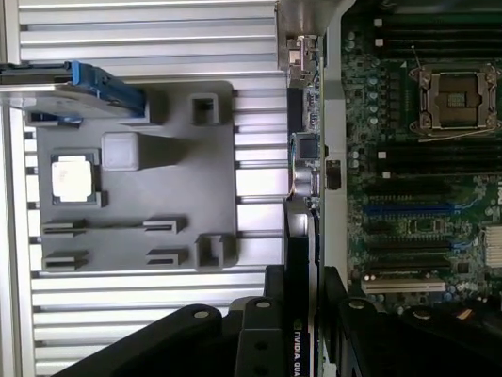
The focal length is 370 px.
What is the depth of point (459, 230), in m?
0.40
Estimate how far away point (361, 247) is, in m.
0.40
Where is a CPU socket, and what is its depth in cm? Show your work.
Location: (458, 93)
Edge pixels: (420, 101), (496, 100)
Apparent size = sqrt((496 - 420)^2 + (101 - 100)^2) = 76 px
Real size: about 8.2 cm
Distance = focal length * real size / apparent size = 370 * 8.2 / 76 = 39.9 cm
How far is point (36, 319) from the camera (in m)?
0.42
